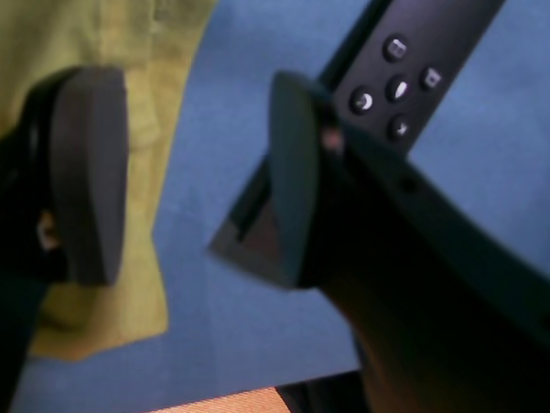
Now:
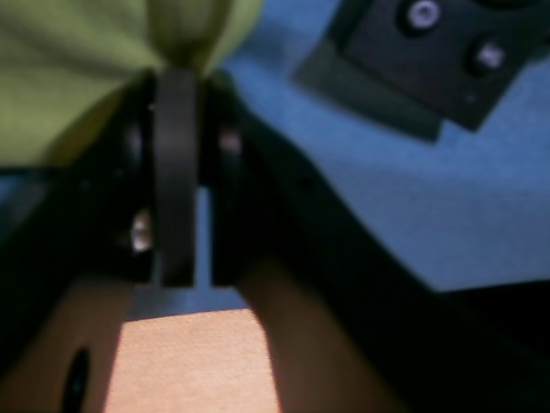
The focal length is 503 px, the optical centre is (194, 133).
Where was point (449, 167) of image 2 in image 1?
[304, 305]
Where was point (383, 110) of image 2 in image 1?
[263, 270]
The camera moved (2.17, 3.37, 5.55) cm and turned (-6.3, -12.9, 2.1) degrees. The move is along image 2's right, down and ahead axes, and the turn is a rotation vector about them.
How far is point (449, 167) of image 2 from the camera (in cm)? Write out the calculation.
In image 1: (304, 305)
Lens distortion: small
Without the rotation = (304, 305) rotated by (6.3, 12.9, -2.1) degrees = (431, 250)
Shift in y = 250 − 167 = 83 px
Pixels from centre = 250 − 133 = 117 px
Depth = (focal length × move down − pixels from centre × move ahead) / shift = (503 × 3.37 − 117 × 5.55) / 83 = (1695.11 − 649.35) / 83 = 1045.76 / 83 = 12.6 cm
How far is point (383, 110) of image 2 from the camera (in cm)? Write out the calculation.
In image 1: (263, 270)
Lens distortion: small
Without the rotation = (263, 270) rotated by (6.3, 12.9, -2.1) degrees = (385, 213)
Shift in y = 213 − 110 = 103 px
Pixels from centre = 213 − 133 = 80 px
Depth = (focal length × move down − pixels from centre × move ahead) / shift = (503 × 3.37 − 80 × 5.55) / 103 = (1695.11 − 444) / 103 = 1251.11 / 103 = 12.1 cm
